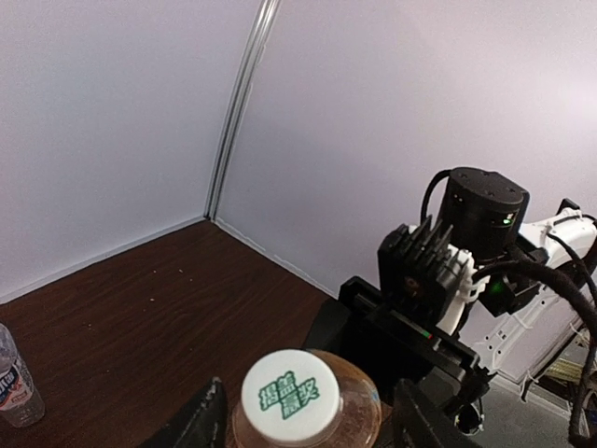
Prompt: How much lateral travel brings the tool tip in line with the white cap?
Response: Left: 0.5 centimeters.

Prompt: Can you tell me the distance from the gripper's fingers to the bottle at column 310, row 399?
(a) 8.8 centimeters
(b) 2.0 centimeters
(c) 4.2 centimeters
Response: b

